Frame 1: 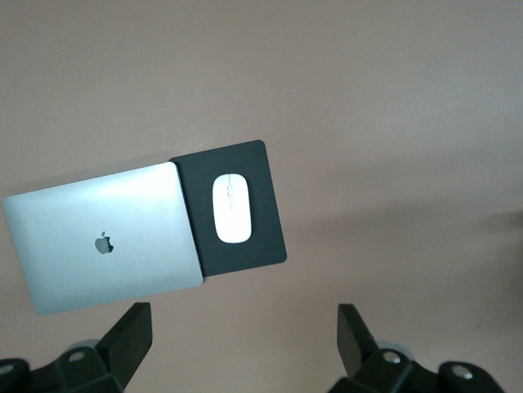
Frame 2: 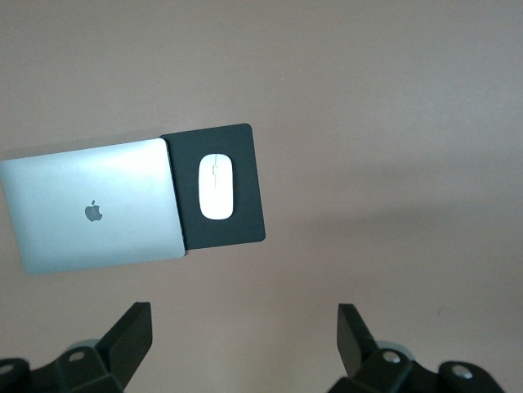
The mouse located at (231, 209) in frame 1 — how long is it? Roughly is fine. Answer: 113 mm
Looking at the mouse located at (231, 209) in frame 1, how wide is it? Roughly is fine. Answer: 59 mm
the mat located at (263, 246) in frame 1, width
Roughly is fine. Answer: 147 mm
